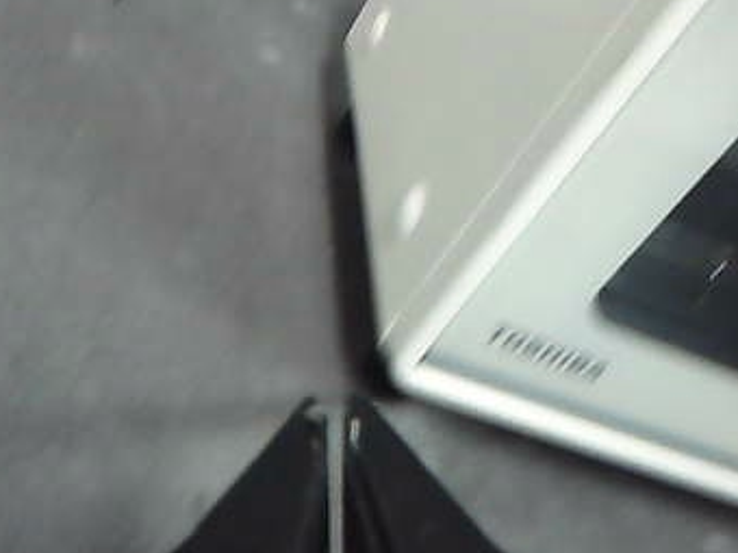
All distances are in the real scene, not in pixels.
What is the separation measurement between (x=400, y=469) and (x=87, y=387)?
0.640 feet

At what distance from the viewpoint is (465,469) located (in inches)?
13.11

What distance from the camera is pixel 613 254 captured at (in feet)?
0.91

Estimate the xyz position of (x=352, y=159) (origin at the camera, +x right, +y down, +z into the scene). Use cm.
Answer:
(-0.7, -5.3, 44.2)

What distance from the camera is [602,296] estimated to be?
0.946 feet

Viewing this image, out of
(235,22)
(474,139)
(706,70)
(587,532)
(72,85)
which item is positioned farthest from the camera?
(235,22)

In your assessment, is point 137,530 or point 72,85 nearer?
point 137,530

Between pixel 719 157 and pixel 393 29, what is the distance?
173mm

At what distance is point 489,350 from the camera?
0.30 meters

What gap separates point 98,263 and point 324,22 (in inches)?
10.62

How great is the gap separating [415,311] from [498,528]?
79mm

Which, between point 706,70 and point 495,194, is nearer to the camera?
point 706,70

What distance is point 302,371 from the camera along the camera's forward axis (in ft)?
1.07

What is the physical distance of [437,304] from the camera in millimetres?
285

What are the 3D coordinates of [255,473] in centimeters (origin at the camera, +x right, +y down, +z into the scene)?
(-1.1, 1.9, 9.9)

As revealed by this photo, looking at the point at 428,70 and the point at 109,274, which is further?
the point at 428,70

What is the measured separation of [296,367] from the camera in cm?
32.5

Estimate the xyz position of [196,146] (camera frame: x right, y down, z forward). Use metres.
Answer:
(-0.069, -0.052, 0.387)

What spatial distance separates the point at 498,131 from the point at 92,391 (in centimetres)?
13.6

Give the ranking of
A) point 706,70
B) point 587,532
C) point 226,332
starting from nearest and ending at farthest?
point 706,70 < point 226,332 < point 587,532

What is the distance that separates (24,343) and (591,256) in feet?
0.52

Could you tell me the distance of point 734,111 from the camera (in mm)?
246

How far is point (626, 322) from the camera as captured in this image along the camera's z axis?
0.30m
